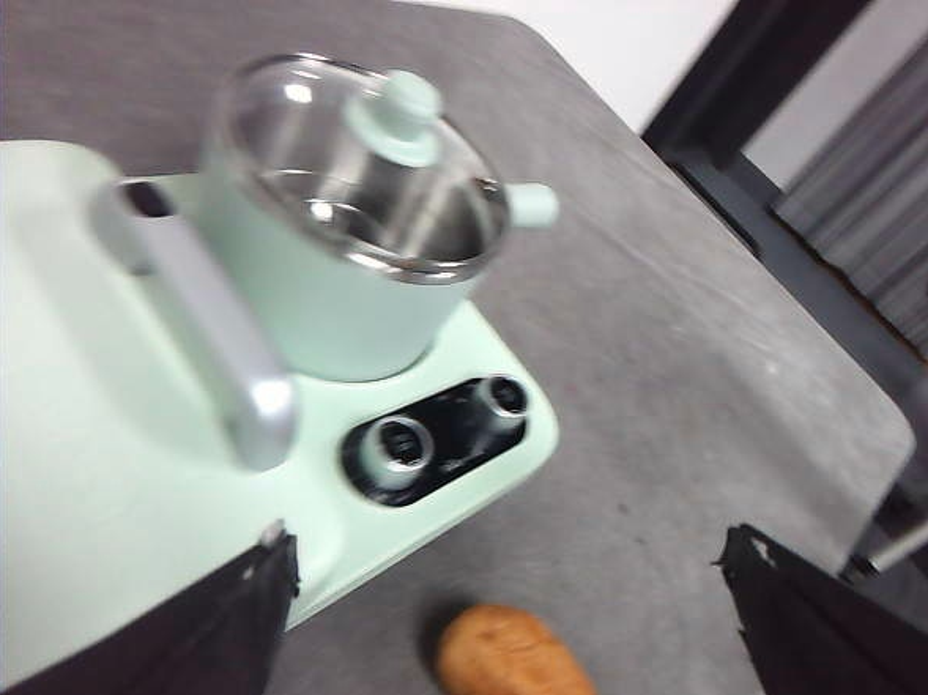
Once the picture is rotated 180 degrees, which would have the smaller top-origin y pixel value, the knob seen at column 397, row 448 or the lid? Format: JSON
Answer:
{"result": "the knob"}
Treated as a south-up map, would the knob lie to the north of the lid? Format: JSON
Answer:
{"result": "yes"}
